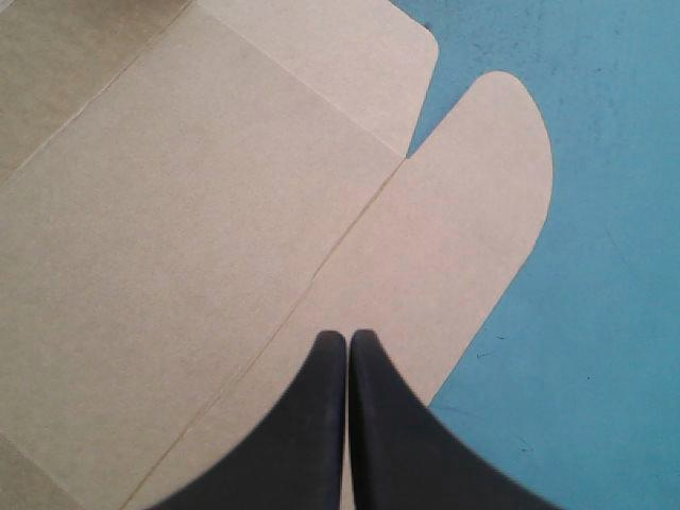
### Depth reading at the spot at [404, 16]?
39.0 centimeters

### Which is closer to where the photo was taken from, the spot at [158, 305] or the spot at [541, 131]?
the spot at [158, 305]

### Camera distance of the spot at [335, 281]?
32.3 centimeters

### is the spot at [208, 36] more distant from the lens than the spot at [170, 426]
yes

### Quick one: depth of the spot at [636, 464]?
31.4 centimeters

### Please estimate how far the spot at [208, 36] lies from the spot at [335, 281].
19.0 centimeters

